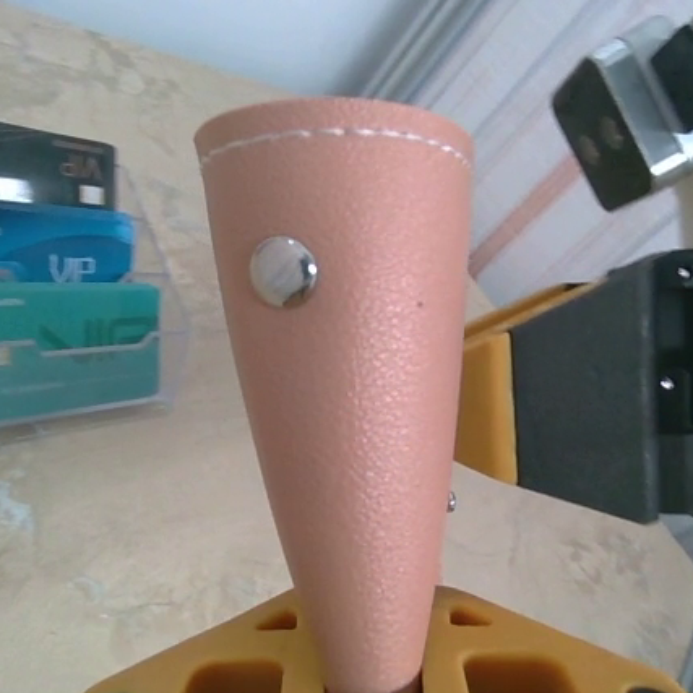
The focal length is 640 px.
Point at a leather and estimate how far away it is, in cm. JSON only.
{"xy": [349, 374], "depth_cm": 6.0}
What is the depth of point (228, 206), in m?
0.061
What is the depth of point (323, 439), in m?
0.061
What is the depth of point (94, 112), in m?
0.464
